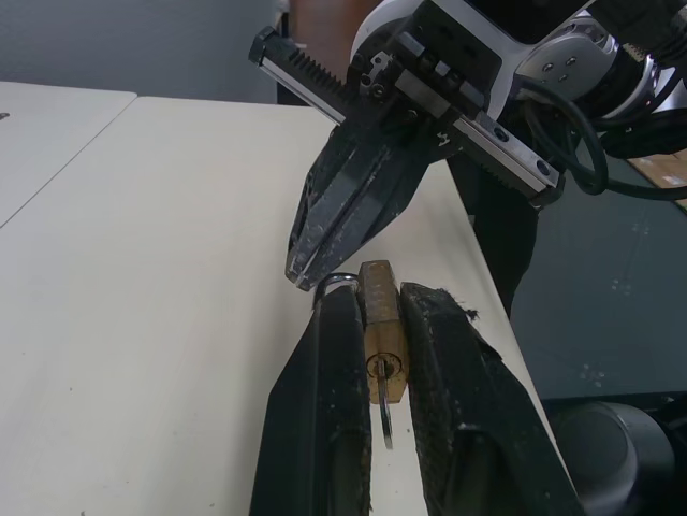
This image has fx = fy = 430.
- What is the distance between the camera and the brass padlock at (382,332)?
- 8.8 cm
- Give me the difference in range between pixel (19,199) and pixel (471,112), the first being farther.
- 21.9 cm
- Say the depth of the key at (384,400).
- 8.7 cm
- Figure out whether pixel (214,497) or pixel (280,438) is nearer the camera.
- pixel (280,438)
- What is the depth value of pixel (28,470)?
- 19.3 cm
- How far is pixel (64,461) from me, looking through this camera?
- 19.7 cm
- Tell me the distance between the camera and pixel (239,319).
- 26.7 cm
